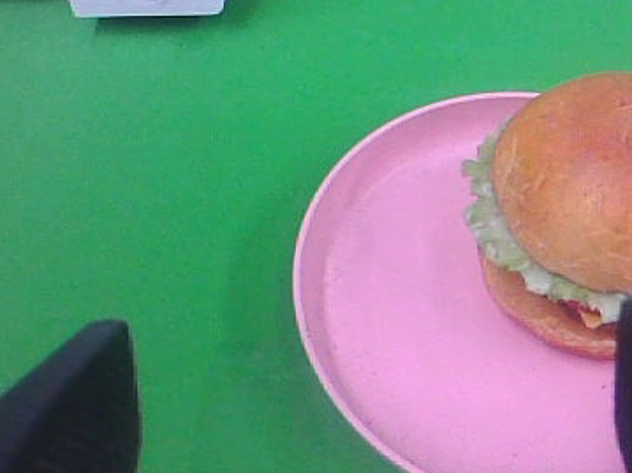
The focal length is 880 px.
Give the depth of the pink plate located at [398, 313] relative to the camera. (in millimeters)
411 mm
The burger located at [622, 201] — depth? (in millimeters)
326 mm
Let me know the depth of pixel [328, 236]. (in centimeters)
42.7 cm
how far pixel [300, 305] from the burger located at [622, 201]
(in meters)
0.146 m
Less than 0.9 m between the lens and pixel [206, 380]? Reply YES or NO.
YES
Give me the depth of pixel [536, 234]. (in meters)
0.341 m
